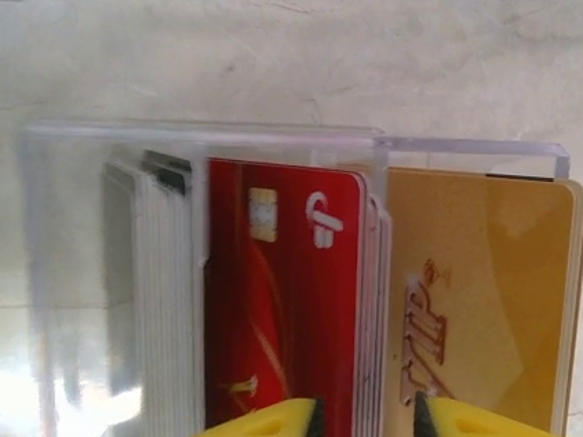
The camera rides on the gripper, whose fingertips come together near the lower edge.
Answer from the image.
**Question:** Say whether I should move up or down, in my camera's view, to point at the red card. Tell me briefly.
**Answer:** Up in the wrist-cam view.

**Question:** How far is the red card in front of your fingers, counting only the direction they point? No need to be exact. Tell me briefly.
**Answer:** 2 cm along the approach axis.

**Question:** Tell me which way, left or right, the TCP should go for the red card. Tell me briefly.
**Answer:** Left!

